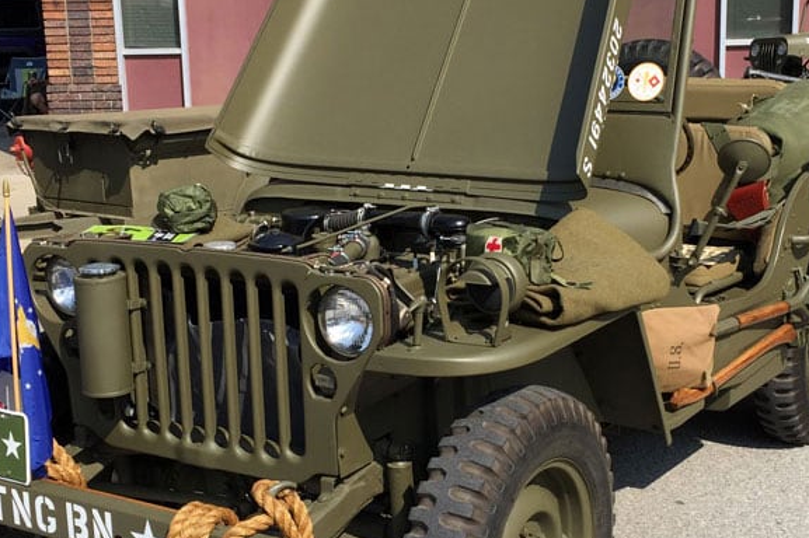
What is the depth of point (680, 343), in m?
4.45
